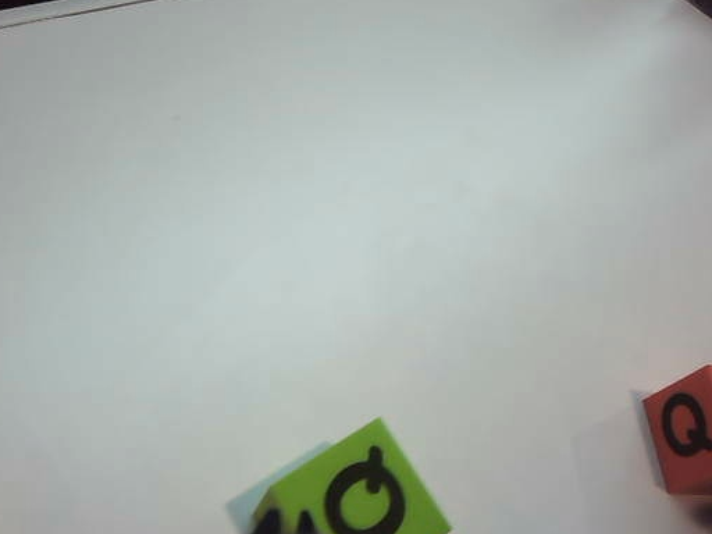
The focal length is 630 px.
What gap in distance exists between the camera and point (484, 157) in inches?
16.62

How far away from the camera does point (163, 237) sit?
326 millimetres

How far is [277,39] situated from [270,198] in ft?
0.44

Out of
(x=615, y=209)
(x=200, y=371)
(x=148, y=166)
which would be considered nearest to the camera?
(x=200, y=371)

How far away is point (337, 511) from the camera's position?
0.23 metres

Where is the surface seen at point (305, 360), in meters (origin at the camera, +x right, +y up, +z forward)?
(-0.025, -0.046, 0.310)

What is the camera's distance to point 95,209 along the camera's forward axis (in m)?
0.32

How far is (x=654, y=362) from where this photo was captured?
0.37 m

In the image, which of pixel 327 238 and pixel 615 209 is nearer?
pixel 327 238

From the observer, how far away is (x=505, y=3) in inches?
20.76

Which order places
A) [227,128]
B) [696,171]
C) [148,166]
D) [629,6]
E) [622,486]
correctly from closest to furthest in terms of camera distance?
1. [622,486]
2. [148,166]
3. [227,128]
4. [696,171]
5. [629,6]

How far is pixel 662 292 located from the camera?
0.40 m

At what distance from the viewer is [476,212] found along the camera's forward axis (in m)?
0.39

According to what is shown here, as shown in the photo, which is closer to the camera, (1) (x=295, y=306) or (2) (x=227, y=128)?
(1) (x=295, y=306)

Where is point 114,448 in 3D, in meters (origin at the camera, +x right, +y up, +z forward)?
(-0.102, -0.077, 0.265)

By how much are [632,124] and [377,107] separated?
20.5 cm

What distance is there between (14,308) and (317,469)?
0.16 metres

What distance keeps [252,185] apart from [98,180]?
0.266 feet

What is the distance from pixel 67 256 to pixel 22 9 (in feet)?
0.59

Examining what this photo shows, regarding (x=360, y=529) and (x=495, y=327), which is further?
(x=495, y=327)

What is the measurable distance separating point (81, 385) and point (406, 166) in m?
0.23

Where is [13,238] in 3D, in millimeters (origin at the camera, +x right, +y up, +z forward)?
(-165, 14, 304)

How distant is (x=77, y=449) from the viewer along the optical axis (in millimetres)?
261
